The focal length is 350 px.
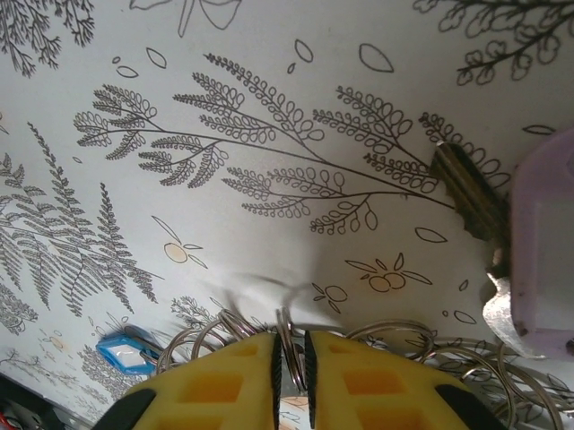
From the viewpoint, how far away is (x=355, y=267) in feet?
0.280

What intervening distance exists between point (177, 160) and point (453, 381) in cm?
7.9

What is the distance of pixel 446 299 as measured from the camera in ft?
0.263

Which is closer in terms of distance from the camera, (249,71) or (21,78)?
(249,71)

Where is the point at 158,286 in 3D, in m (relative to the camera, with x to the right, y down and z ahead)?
(-0.047, 0.026, 0.125)

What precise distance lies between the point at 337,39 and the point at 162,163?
5.5 centimetres

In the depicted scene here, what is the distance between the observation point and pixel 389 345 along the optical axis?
0.309ft

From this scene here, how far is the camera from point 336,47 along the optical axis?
0.062 meters

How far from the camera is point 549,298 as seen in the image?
7.0 cm

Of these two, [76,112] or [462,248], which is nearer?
[462,248]

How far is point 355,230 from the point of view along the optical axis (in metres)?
0.080

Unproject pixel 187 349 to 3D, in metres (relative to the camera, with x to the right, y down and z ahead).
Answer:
(-0.041, 0.054, 0.139)

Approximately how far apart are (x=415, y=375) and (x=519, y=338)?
0.088 ft

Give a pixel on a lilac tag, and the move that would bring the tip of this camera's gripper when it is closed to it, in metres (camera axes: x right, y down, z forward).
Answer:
(538,252), offset (0.045, -0.029, -0.028)

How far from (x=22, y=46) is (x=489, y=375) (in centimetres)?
14.6

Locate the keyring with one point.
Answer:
[285, 323]

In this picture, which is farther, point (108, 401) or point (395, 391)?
point (108, 401)

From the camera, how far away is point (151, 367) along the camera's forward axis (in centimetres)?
15.5

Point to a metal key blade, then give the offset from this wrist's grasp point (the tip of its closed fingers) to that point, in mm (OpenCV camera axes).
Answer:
(466, 192), offset (32, -40, -28)

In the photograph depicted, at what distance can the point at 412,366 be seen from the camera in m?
0.070
